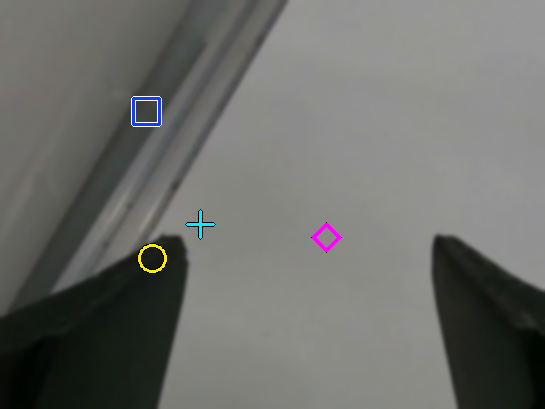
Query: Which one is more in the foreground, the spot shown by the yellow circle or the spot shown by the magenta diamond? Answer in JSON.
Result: {"result": "spot shown by the yellow circle"}
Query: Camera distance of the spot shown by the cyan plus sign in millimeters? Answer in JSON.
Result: {"result_mm": 331}
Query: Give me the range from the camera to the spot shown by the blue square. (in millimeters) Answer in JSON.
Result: {"result_mm": 429}
